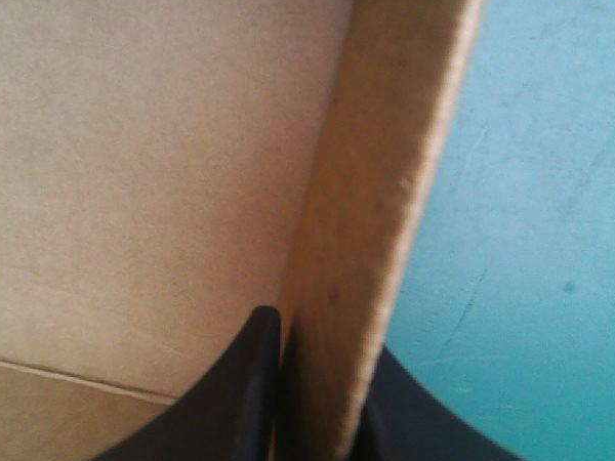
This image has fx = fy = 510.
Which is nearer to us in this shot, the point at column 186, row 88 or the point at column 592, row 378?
the point at column 186, row 88
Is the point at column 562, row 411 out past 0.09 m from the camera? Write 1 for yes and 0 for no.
1
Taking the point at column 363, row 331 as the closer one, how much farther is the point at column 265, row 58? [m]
0.086 m
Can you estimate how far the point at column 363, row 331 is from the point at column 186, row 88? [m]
0.119 m
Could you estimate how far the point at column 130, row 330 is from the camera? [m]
0.190 m
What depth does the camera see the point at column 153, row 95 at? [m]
0.168 m
